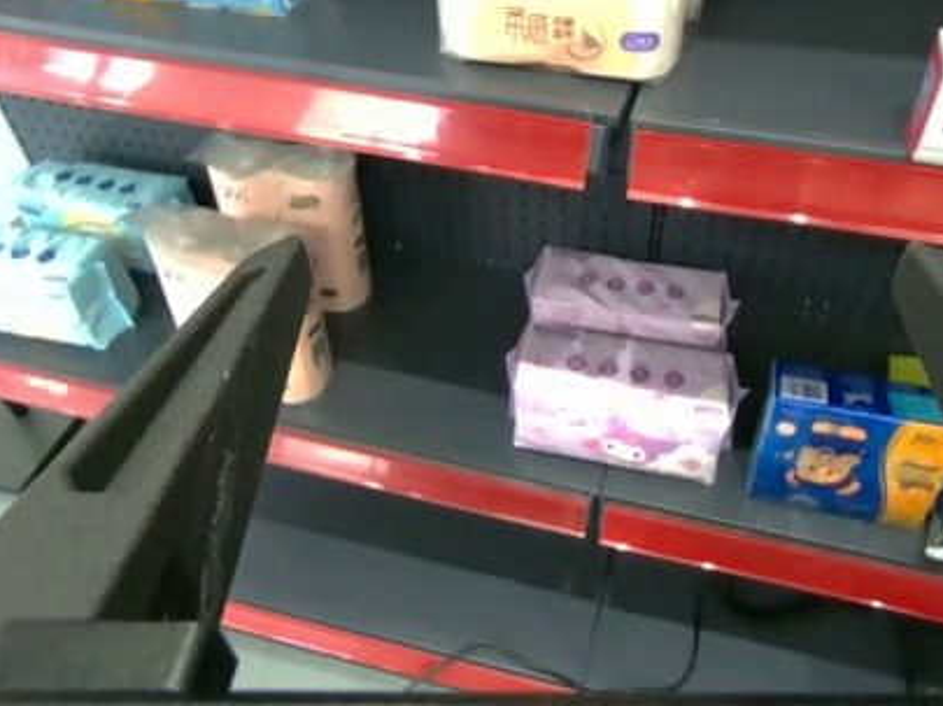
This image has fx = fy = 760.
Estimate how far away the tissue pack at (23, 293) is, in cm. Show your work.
Actual span ≈ 11.5 cm
Edge pixels: (17, 334), (35, 229)
Span in the image = √((35 − 17)² + (334 − 229)²) = 107 px
Distance = focal length × actual span ÷ span in the image = 760 × 11.5 ÷ 107 = 81.7 cm
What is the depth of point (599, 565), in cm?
101.6
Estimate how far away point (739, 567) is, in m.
0.69
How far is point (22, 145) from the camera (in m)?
0.99
